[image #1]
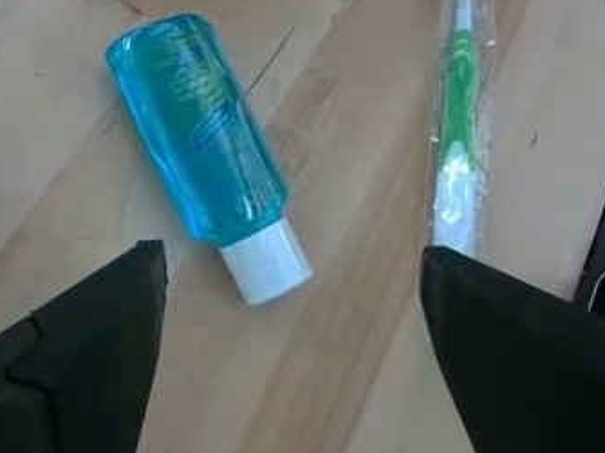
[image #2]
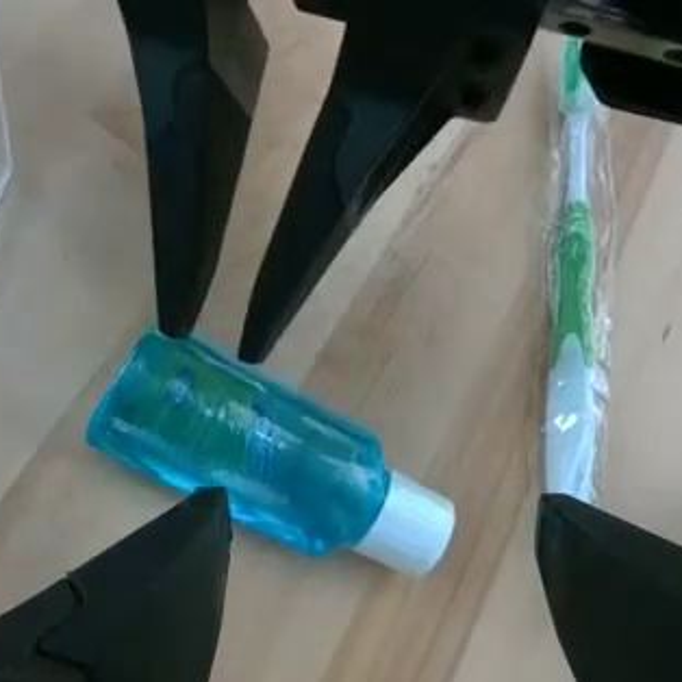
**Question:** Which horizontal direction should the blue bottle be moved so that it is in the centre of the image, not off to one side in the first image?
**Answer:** Right.

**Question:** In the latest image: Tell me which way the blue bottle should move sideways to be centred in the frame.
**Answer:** Right.

